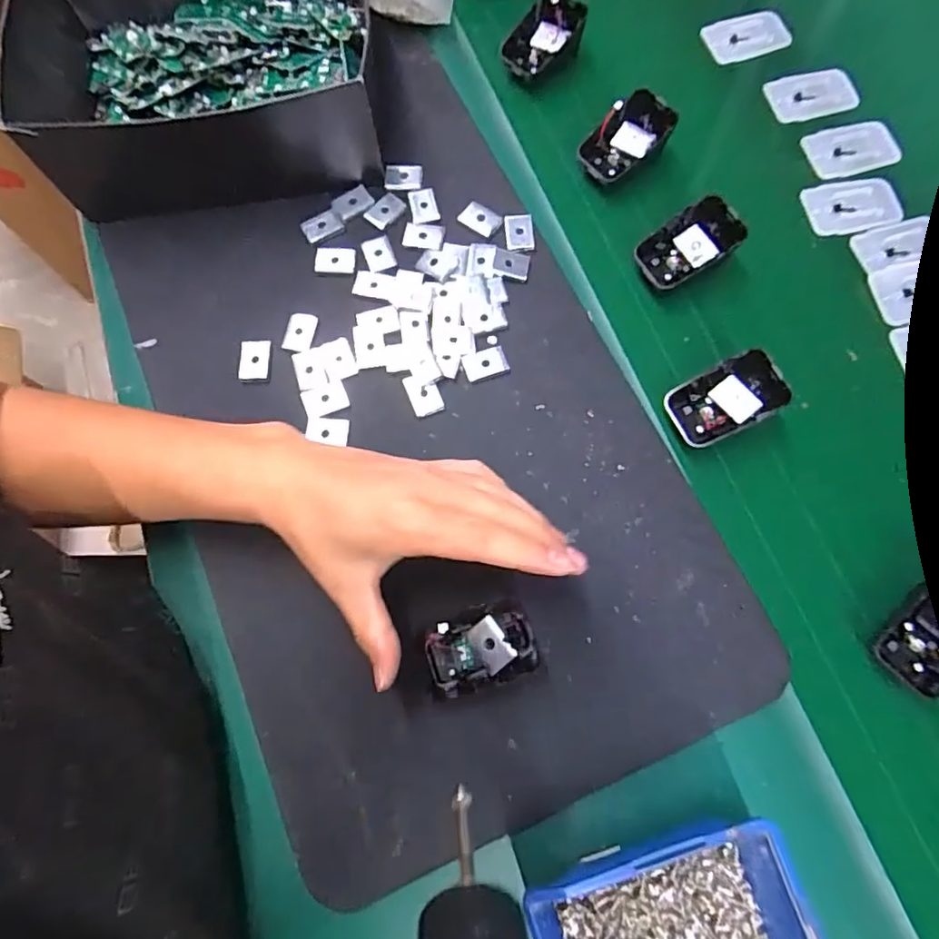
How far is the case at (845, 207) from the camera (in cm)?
43.5
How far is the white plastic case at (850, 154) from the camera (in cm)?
45.2
